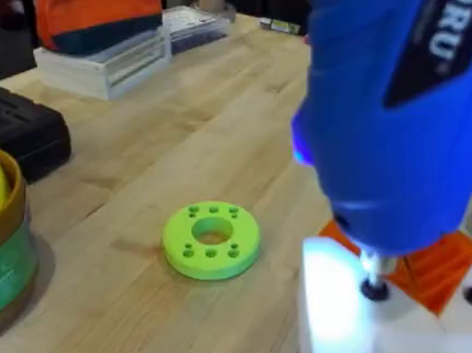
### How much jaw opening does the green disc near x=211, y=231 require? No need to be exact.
0.09 meters

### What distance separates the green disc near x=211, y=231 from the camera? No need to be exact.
0.39 meters

